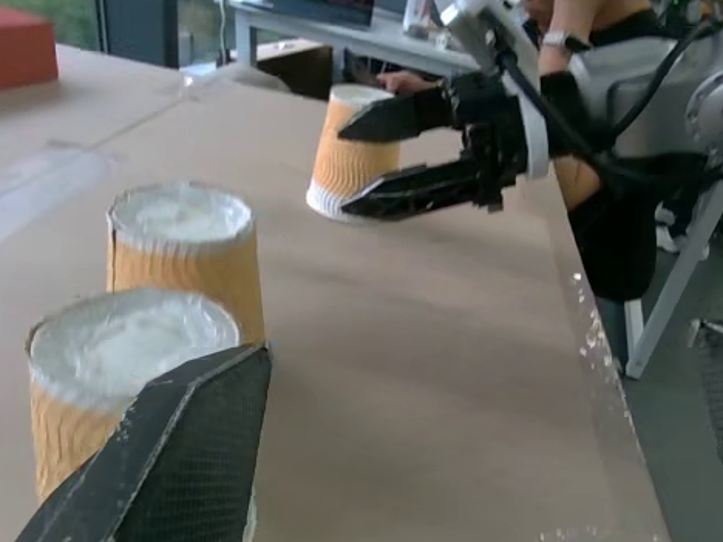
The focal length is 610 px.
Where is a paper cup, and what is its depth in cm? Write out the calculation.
Pixel: (176, 237)
Endpoints: (108, 262), (257, 262)
Span in the image = 257 - 108 = 149 px
Actual span ~ 5.5 cm
Depth = focal length * actual span / span in the image = 610 * 5.5 / 149 = 22.5 cm
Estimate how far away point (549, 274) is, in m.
0.432
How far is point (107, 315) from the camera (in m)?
0.179
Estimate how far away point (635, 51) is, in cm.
32.6
